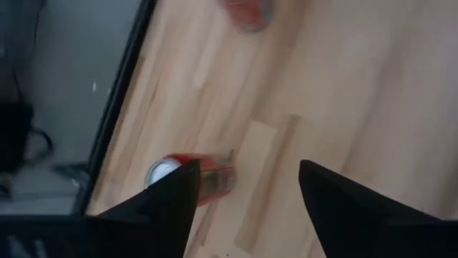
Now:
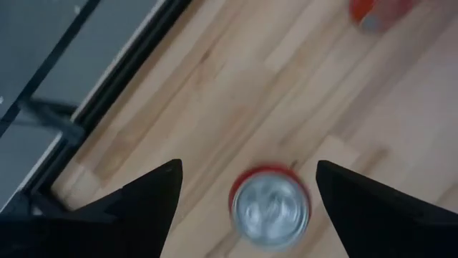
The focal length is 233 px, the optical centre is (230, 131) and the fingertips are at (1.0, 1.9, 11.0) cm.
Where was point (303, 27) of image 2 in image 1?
[209, 49]
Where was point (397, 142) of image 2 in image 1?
[304, 109]
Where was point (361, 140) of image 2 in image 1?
[276, 115]
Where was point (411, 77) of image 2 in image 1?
[297, 53]
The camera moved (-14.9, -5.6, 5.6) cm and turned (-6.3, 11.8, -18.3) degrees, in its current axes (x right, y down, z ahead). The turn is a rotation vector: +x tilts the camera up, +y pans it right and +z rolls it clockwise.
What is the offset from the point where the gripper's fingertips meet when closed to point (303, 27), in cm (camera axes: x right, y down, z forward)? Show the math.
Same point in image 1: (209, 49)
Lens distortion: small
Without the rotation = (209, 49) rotated by (6.3, -11.8, 18.3) degrees = (191, 6)
Disparity in x = 191 − 303 = -112 px
Pixels from centre = 191 − 230 = -39 px
Depth = (focal length × move right − pixels from centre × move ahead) ÷ disparity = (233 × (-14.9) − (-39) × 5.6) ÷ (-112) = (-3471.7 − (-218.4)) ÷ (-112) = -3253.3 ÷ (-112) = 29.0 cm
Right of the camera = (x − centre x) × depth ÷ focal length = (303 − 230) × 29.0 ÷ 233 = 9.1 cm
Down from the camera = (y − centre y) × depth ÷ focal length = (27 − 131) × 29.0 ÷ 233 = -12.9 cm
From the fingertips = (right, down, depth) − fingertips = (9.1, -12.9, 29.0) − (1.0, 1.9, 11.0) = (8.1, -14.8, 18.0) cm
Between the fingers? no
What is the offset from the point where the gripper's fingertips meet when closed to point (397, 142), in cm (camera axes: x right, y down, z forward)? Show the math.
Same point in image 1: (304, 109)
Lens distortion: small
Without the rotation = (304, 109) rotated by (6.3, -11.8, 18.3) degrees = (262, 101)
Disparity in x = 262 − 397 = -135 px
Pixels from centre = 262 − 230 = 32 px
Depth = (focal length × move right − pixels from centre × move ahead) ÷ disparity = (233 × (-14.9) − 32 × 5.6) ÷ (-135) = (-3471.7 − 179.2) ÷ (-135) = -3650.9 ÷ (-135) = 27.0 cm
Right of the camera ≈ 19.6 cm
Down from the camera ≈ 1.4 cm
From the fingertips = (right, down, depth) − fingertips = (19.6, 1.4, 27.0) − (1.0, 1.9, 11.0) = (18.6, -0.5, 16.0) cm
Between the fingers? no
